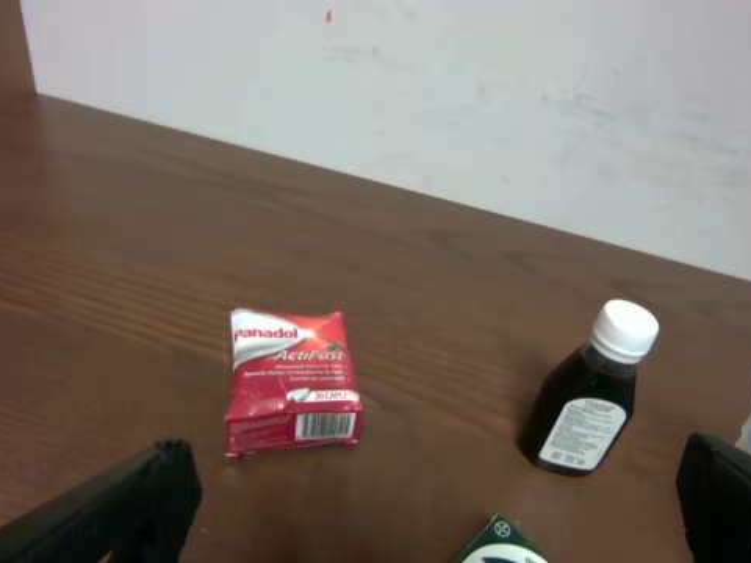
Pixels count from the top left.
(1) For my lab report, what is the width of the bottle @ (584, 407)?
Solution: ~4.7cm
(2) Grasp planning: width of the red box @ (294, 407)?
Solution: ~6.4cm
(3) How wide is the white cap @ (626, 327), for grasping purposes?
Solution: ~3.0cm
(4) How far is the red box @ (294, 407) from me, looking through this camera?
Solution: ~26.5cm
